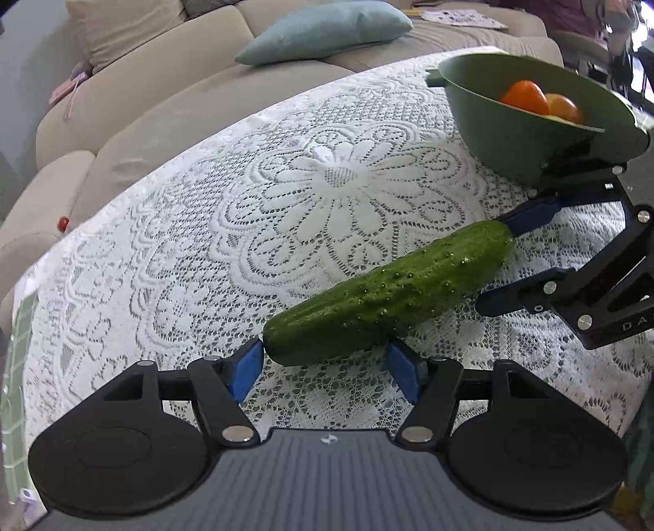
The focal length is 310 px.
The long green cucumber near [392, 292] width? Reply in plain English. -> I'd estimate 38 millimetres.
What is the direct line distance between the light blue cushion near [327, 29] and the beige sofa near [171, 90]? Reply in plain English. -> Looks like 641 millimetres.
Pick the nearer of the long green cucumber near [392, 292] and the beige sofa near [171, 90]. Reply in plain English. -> Pretty sure it's the long green cucumber.
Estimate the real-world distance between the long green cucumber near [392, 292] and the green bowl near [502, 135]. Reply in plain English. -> It's about 148 millimetres.
